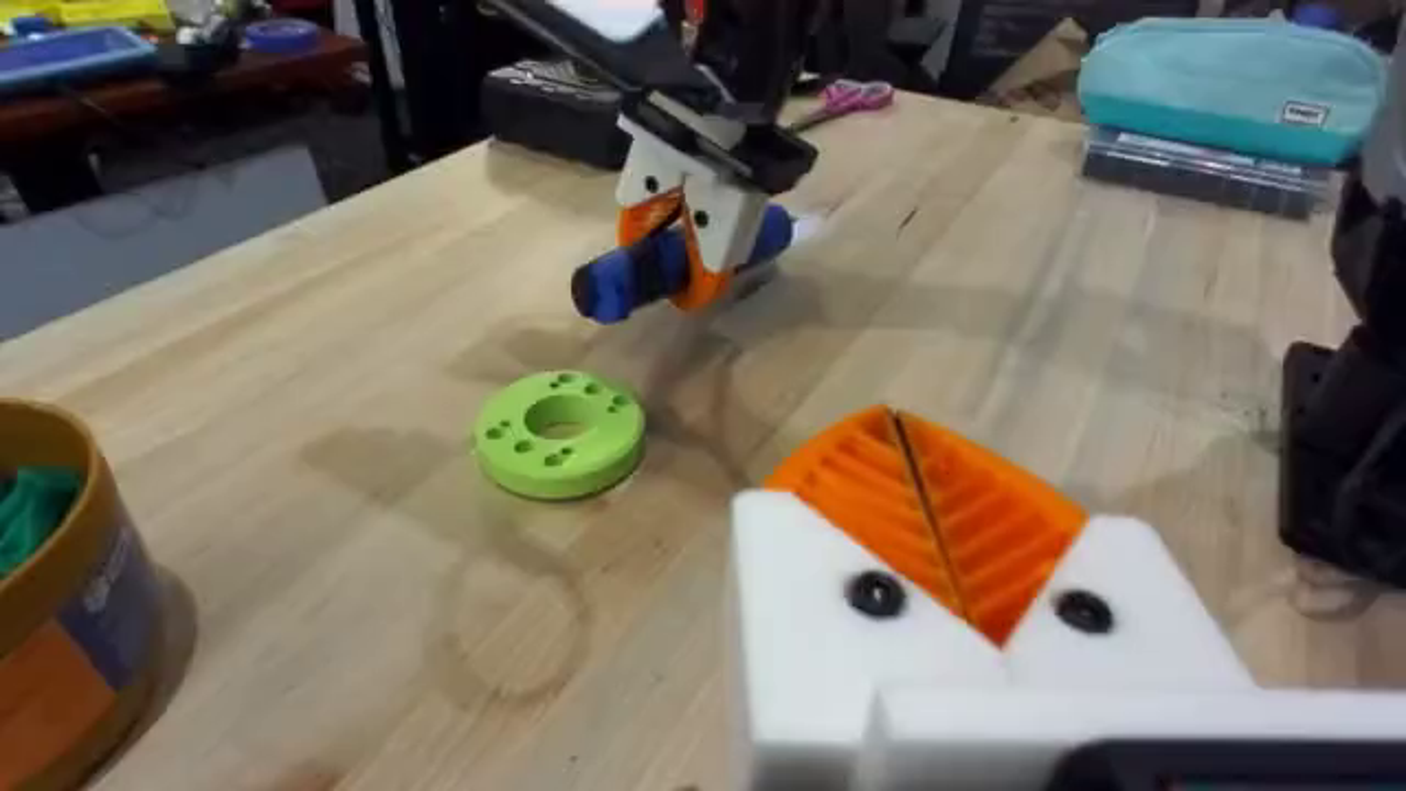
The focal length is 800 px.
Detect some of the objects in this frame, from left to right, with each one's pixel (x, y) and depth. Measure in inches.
blue plastic tray: [49, 60], 47.5 in
yellow round container: [80, 620], 10.3 in
blue tape roll: [282, 36], 56.7 in
green plastic ring: [550, 436], 17.1 in
black box: [554, 108], 28.8 in
blue tape roll: [607, 288], 17.9 in
pink scissors: [842, 97], 35.0 in
clear plastic box: [1222, 176], 27.2 in
teal pencil case: [1273, 88], 26.7 in

